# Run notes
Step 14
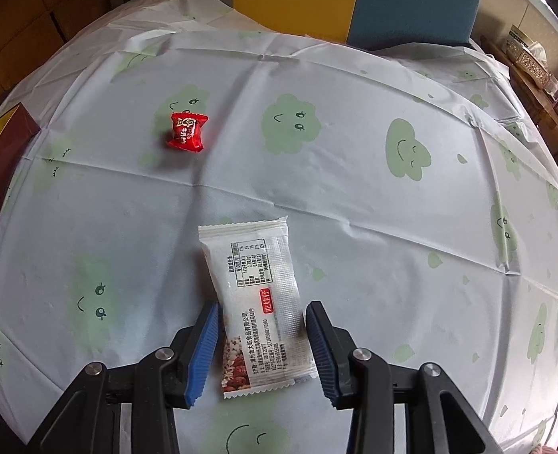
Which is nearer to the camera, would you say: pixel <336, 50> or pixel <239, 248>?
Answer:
Pixel <239, 248>
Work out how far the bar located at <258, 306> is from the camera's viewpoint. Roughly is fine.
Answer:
11 cm
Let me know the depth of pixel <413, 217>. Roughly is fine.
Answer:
15 cm
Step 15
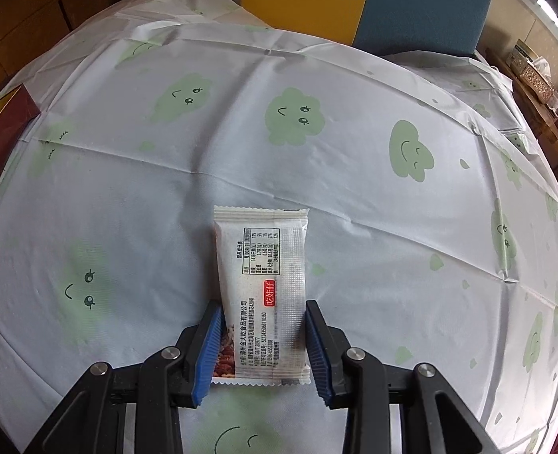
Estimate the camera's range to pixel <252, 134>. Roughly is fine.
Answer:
16 cm
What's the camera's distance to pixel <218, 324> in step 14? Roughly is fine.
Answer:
11 cm
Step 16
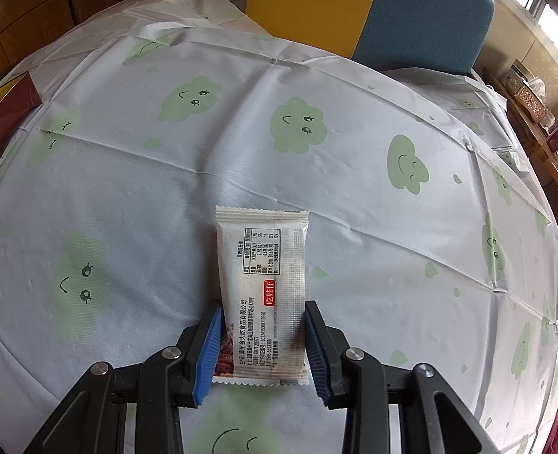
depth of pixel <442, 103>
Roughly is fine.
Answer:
46 cm
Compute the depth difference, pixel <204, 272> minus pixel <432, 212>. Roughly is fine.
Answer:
-5 cm
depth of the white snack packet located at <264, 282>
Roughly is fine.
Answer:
11 cm
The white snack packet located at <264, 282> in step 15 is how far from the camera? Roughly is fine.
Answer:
11 cm
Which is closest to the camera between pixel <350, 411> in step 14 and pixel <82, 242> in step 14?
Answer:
Pixel <350, 411> in step 14
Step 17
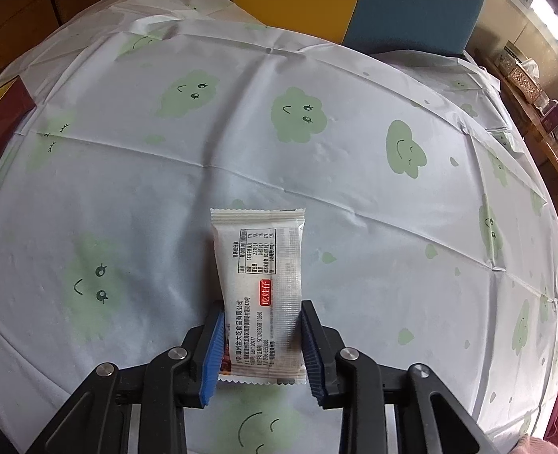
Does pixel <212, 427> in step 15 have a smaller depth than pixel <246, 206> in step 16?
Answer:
Yes
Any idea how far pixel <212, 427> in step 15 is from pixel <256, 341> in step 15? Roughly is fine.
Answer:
5 cm
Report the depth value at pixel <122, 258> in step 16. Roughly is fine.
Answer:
11 cm
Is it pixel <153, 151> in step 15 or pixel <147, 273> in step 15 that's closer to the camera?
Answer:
Pixel <147, 273> in step 15
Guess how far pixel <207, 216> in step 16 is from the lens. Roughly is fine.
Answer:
13 cm
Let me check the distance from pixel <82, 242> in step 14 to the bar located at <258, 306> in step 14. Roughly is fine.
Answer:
13 cm
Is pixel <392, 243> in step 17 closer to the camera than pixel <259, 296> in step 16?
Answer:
No
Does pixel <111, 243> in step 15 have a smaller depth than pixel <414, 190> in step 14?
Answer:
Yes
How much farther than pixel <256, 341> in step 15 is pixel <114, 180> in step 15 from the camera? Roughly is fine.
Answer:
3 cm
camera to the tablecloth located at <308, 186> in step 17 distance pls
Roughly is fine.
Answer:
16 cm
